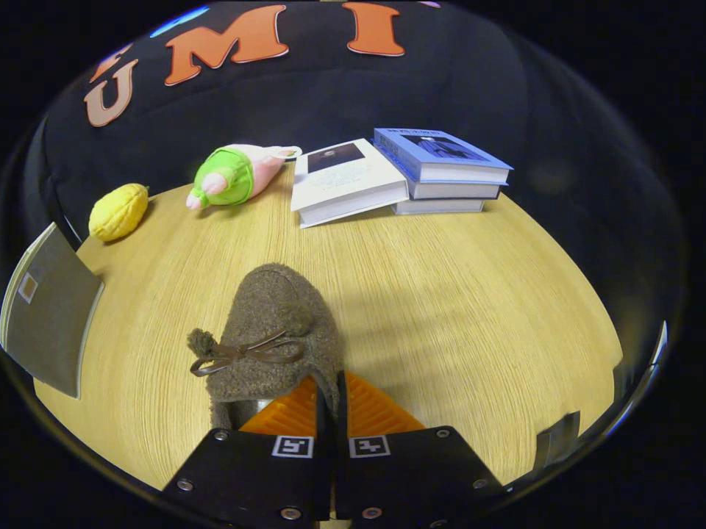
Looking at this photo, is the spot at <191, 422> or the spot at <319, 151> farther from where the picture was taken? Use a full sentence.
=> Looking at the spot at <191, 422> and the spot at <319, 151>, the one further back is the spot at <319, 151>.
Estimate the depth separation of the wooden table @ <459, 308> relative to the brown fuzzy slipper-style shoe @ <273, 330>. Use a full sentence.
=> The front-to-back separation from the brown fuzzy slipper-style shoe @ <273, 330> back to the wooden table @ <459, 308> is 0.110m.
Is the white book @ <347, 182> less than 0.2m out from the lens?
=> no
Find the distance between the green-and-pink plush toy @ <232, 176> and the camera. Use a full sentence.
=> The camera is separated from the green-and-pink plush toy @ <232, 176> by 0.319m.
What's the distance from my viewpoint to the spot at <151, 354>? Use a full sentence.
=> The spot at <151, 354> sits 0.194m from the camera.
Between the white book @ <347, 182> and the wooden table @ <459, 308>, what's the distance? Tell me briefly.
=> Straight-line distance, the white book @ <347, 182> to the wooden table @ <459, 308>: 0.245m.
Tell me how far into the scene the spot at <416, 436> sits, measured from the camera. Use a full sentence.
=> The distance between the camera and the spot at <416, 436> comes out to 0.064m.
